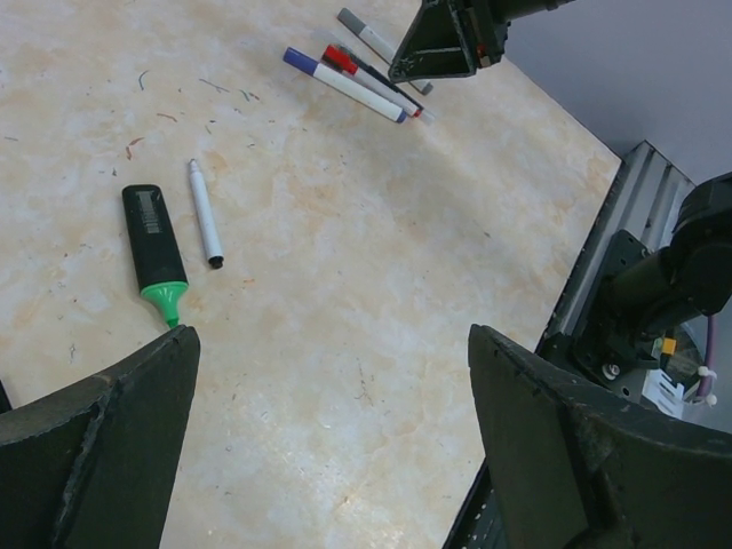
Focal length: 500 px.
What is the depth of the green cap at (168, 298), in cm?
27.8
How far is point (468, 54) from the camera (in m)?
0.37
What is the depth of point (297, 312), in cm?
32.5
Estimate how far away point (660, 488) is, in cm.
6.1
